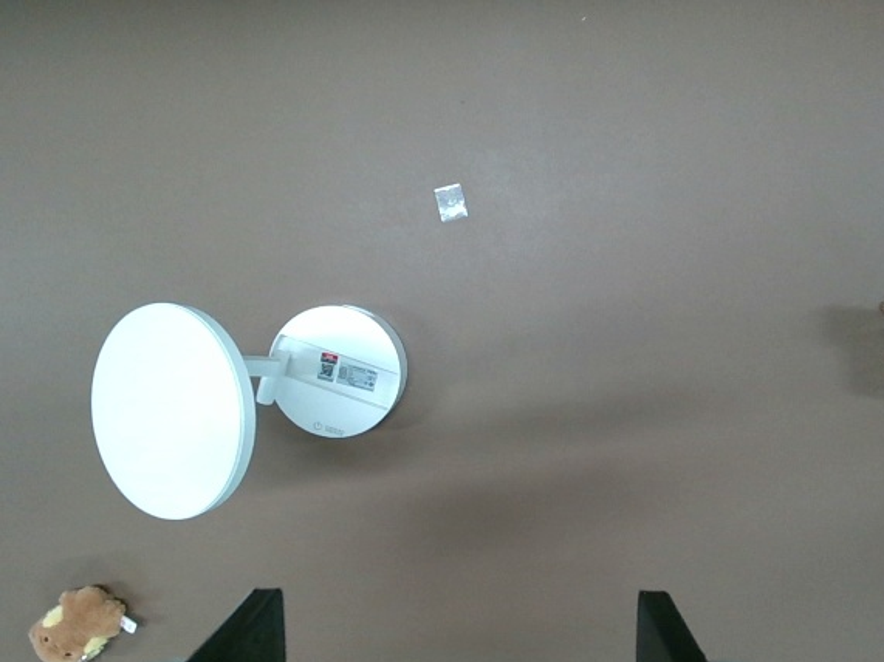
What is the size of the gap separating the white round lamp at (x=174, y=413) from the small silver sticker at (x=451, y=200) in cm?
10.3 cm.
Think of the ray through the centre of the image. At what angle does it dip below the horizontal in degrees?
84 degrees.
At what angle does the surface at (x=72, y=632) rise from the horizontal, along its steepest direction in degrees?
24 degrees.
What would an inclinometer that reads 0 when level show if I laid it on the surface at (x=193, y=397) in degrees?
18 degrees.
